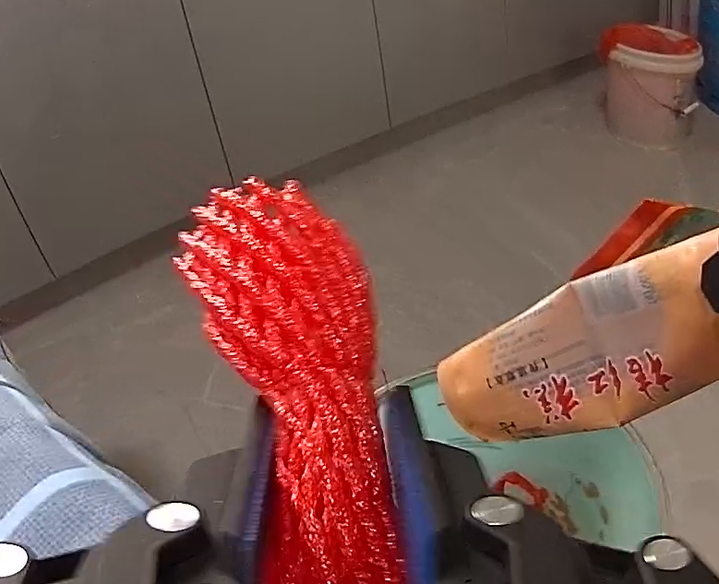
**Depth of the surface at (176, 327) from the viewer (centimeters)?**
102.3 centimeters

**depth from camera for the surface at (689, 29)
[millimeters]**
1535 millimeters

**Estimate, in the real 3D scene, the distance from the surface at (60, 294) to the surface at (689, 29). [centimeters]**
200.2 centimeters

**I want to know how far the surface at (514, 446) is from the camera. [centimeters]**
40.8 centimeters

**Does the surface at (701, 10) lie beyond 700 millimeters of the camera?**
yes

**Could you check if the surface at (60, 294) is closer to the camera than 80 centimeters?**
no

